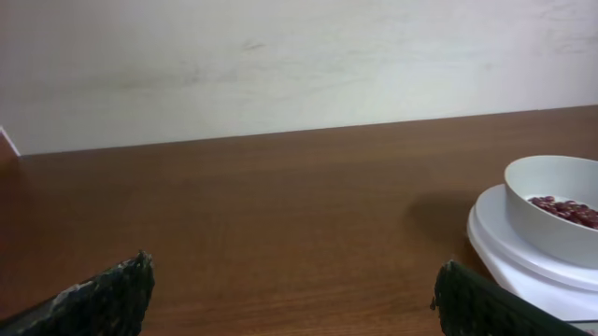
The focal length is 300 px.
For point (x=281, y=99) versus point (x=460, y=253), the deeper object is point (x=281, y=99).
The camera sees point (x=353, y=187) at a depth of 43.6 centimetres.
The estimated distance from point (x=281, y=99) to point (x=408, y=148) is 25.5 centimetres.
